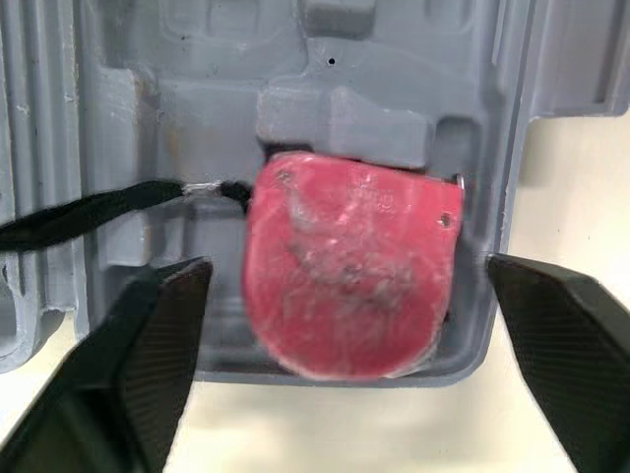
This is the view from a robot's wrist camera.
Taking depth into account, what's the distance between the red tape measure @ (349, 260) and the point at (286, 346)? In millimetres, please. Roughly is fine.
about 26 millimeters
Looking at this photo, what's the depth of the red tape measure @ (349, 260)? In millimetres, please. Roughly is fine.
about 96 millimeters
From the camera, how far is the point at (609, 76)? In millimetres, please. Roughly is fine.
about 90 millimeters
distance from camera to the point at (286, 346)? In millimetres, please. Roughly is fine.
about 93 millimeters
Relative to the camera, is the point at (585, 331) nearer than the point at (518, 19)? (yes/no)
yes
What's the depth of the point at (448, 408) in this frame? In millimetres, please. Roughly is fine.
about 129 millimeters
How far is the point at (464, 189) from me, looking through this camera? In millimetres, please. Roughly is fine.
about 114 millimeters
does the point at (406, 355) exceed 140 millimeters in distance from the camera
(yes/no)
no
